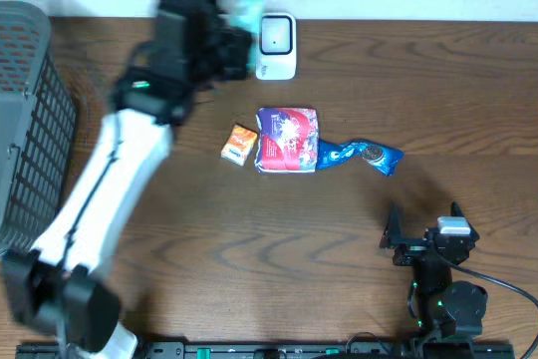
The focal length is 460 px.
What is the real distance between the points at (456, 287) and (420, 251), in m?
0.10
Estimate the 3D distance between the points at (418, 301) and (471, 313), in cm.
10.5
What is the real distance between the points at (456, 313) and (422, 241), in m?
0.14
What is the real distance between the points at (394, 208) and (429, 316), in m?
0.17
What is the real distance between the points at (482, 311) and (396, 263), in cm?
16.9
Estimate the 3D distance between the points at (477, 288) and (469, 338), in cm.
7.5
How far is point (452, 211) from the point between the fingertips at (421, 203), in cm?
5.1
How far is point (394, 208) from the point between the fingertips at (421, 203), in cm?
5.6
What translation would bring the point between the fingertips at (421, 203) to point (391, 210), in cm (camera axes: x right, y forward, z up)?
-5.4, -0.8, -1.1
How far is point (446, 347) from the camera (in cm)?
64.8
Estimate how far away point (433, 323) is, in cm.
65.7
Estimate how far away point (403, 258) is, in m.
0.72
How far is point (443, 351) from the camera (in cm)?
64.0
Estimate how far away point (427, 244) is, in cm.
69.8
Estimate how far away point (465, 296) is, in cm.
59.9
